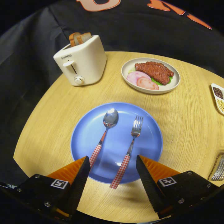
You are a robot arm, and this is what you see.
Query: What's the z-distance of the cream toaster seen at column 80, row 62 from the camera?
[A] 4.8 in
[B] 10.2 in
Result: B
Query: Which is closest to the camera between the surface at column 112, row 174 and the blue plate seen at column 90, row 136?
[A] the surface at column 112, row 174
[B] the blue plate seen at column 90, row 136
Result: A
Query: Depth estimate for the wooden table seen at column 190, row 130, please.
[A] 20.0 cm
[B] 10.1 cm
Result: A
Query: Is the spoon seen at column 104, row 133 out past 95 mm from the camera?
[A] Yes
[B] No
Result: A
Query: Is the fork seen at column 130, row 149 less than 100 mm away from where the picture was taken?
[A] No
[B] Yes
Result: A
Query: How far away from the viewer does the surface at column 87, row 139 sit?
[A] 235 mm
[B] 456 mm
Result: A
